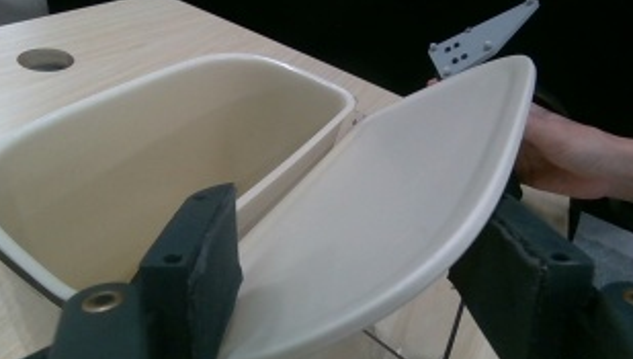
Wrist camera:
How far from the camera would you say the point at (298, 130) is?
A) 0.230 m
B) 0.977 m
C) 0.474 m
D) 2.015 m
A) 0.230 m
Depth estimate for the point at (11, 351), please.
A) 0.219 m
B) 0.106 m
A) 0.219 m
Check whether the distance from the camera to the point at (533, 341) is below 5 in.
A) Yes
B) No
A) Yes
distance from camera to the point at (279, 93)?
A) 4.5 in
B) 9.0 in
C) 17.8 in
B) 9.0 in
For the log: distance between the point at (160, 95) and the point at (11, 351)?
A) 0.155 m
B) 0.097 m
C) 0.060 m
A) 0.155 m
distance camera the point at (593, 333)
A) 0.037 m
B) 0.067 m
B) 0.067 m
